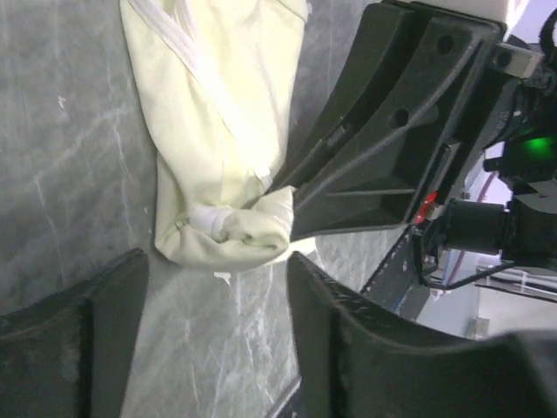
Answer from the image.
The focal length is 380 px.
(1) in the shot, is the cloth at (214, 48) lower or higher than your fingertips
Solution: Higher.
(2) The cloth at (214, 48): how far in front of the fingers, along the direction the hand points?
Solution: 0.069 m.
